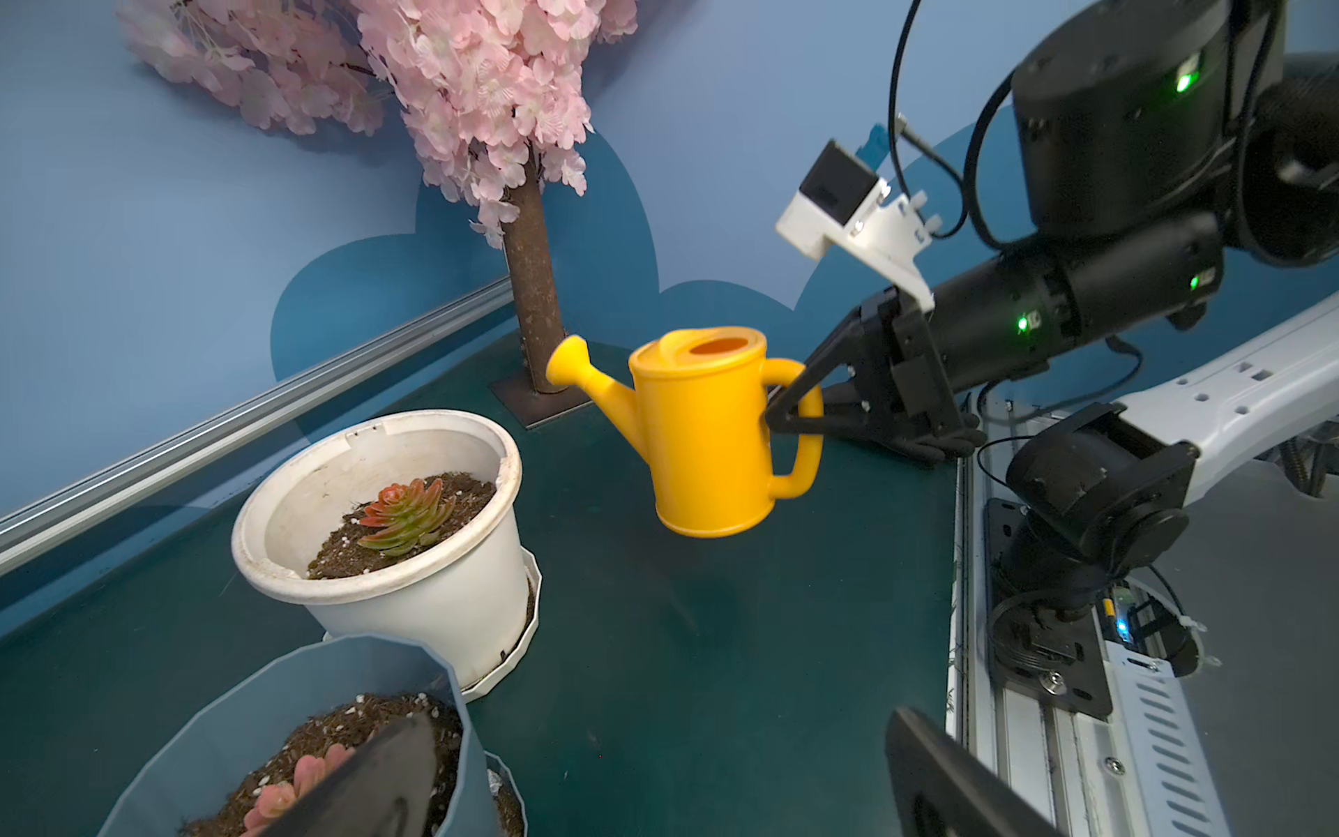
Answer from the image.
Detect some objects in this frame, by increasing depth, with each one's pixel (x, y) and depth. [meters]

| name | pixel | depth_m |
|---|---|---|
| pink succulent | [273, 801] | 0.204 |
| blue plastic flower pot | [191, 778] | 0.205 |
| white plastic flower pot | [472, 598] | 0.295 |
| green red succulent | [404, 518] | 0.313 |
| artificial cherry blossom tree | [489, 92] | 0.408 |

